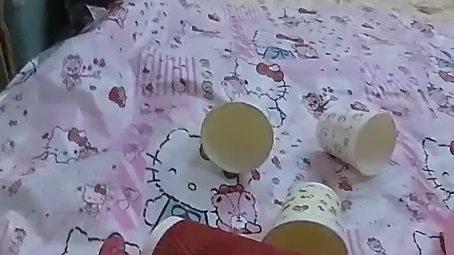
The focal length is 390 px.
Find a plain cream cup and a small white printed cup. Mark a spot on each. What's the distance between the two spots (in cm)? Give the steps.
Plain cream cup: pixel (236, 136), depth ≈ 37.5 cm
Small white printed cup: pixel (356, 136), depth ≈ 37.4 cm
Difference in the image plane ≈ 12.1 cm
Depth difference = 37.5 - 37.4 = 0.1 cm
Distance = √(difference in the image plane² + depth difference²) = √(12.1² + 0.1²) = 12.1 cm
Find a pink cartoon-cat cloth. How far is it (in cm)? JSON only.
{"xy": [404, 68], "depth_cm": 59.2}
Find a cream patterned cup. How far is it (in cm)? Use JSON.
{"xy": [307, 221], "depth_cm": 27.7}
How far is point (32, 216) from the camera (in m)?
0.325
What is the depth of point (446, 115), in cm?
50.6
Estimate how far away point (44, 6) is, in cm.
49.0
